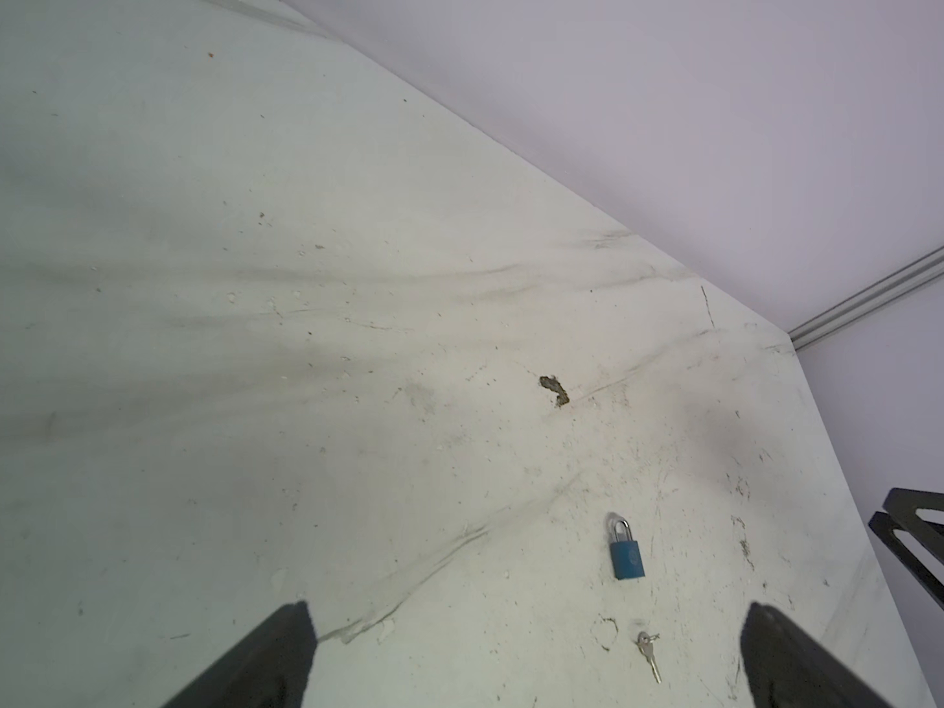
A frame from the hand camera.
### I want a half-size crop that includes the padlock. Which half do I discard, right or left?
Left

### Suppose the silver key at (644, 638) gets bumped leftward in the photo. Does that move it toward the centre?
Yes

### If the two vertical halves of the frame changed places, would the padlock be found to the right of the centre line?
No

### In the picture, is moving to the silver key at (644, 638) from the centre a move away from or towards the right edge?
Towards

